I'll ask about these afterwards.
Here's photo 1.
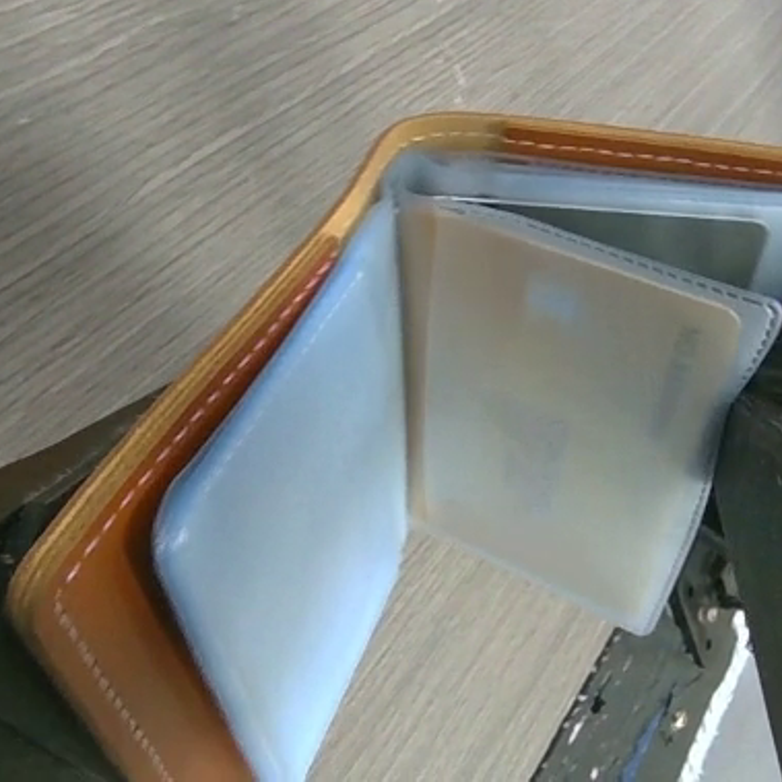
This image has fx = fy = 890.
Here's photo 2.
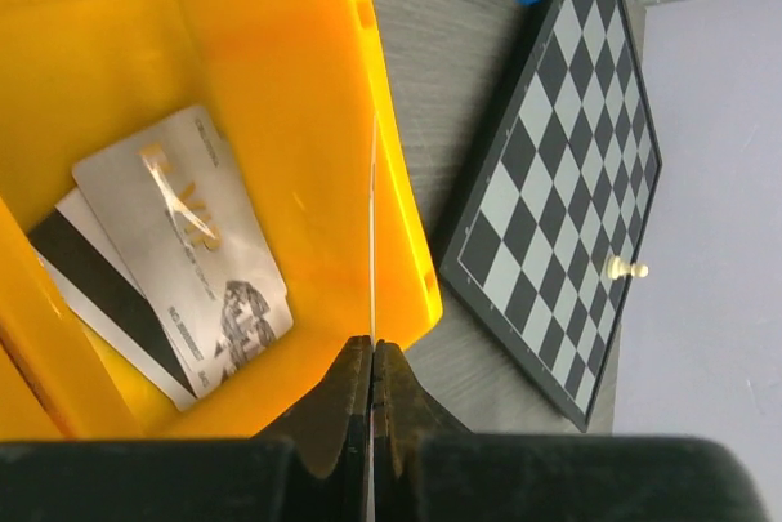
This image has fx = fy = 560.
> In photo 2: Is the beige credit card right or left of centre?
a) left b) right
a
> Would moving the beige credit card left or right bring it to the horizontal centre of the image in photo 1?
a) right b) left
b
